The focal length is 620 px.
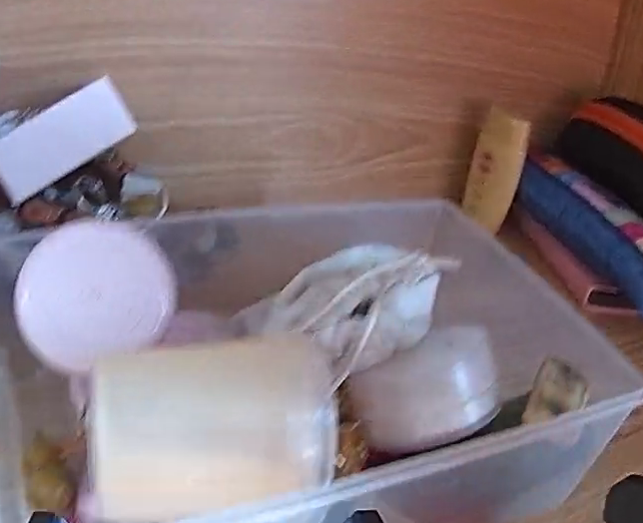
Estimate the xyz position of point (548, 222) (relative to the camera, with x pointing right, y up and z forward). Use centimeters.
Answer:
(17.5, 3.5, 45.2)

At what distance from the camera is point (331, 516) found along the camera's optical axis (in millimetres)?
160

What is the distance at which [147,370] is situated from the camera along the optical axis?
0.166m

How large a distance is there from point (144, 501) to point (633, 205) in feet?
1.381

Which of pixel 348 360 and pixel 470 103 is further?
pixel 470 103

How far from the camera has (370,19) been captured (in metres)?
0.403

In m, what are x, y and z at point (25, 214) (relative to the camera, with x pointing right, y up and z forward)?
(-0.143, 0.027, 0.276)

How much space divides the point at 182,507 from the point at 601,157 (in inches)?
16.88

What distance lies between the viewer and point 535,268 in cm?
46.2

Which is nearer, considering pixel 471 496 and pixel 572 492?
pixel 471 496

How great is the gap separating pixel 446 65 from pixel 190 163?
20.9 centimetres

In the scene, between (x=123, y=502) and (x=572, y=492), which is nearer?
(x=123, y=502)

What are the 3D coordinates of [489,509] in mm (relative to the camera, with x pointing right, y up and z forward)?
(69, -92, 219)

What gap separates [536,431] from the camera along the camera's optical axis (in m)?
0.192

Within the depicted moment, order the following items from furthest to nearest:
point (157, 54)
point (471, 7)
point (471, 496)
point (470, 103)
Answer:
point (470, 103) > point (471, 7) > point (157, 54) > point (471, 496)

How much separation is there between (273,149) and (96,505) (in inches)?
12.06

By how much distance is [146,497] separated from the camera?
0.152 m

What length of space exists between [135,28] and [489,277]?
0.243 m

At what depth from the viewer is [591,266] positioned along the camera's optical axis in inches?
16.51

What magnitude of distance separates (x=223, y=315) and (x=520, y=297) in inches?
5.72

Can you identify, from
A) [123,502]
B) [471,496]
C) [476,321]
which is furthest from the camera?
[476,321]

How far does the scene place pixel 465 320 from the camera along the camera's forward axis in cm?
33.0

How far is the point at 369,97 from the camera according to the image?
43.5 centimetres
